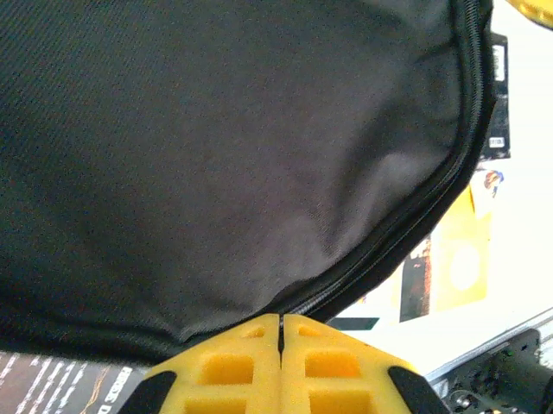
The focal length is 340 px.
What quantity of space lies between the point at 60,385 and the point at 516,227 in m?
0.52

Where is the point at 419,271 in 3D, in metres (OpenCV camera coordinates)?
(0.149, 0.070, 0.355)

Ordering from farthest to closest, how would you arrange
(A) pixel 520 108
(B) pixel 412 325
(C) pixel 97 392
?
(A) pixel 520 108 > (B) pixel 412 325 > (C) pixel 97 392

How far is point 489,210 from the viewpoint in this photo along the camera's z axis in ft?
1.35

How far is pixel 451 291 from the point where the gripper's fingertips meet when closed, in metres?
0.36

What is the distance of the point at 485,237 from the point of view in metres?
0.41

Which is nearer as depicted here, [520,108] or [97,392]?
[97,392]

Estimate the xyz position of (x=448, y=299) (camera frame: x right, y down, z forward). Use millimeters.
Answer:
(196, 109, 386)

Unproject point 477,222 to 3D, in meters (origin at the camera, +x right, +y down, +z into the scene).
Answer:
(0.238, 0.020, 0.400)

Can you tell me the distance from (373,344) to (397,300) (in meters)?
0.05

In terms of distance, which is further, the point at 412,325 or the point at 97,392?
the point at 412,325

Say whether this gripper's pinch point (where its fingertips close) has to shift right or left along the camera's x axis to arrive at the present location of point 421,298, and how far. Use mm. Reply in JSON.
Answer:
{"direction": "right", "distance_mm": 152}

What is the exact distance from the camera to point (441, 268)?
375 mm

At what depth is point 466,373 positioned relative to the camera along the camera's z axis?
413 mm

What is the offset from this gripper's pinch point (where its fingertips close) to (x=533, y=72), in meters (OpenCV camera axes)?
(0.338, -0.211, 0.352)

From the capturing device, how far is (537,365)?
425mm

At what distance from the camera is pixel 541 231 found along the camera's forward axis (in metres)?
0.48

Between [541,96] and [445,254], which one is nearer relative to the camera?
[445,254]

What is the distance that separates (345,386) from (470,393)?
1.546ft

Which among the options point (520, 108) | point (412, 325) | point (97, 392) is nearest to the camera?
point (97, 392)

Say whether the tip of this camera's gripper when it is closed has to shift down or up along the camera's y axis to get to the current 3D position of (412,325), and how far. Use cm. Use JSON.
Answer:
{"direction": "down", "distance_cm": 9.4}

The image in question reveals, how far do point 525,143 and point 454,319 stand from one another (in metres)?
0.26

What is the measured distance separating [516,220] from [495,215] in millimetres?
53

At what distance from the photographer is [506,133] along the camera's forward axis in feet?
1.35

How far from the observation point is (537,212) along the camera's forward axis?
0.47 m

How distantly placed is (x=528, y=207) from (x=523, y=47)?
209 mm

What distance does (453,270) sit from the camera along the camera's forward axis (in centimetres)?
38.5
